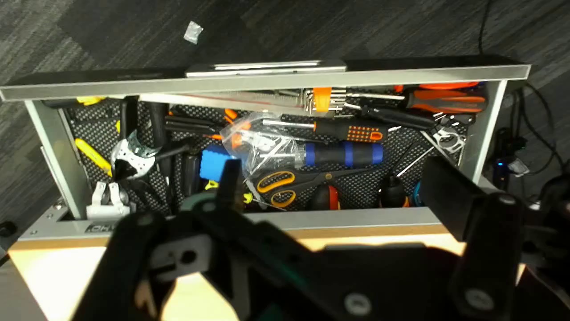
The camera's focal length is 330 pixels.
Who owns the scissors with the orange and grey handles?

I can't tell who owns the scissors from what I see.

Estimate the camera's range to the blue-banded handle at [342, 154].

Roughly 483 millimetres.

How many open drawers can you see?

There is one open drawer.

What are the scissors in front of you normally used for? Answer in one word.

Cutting

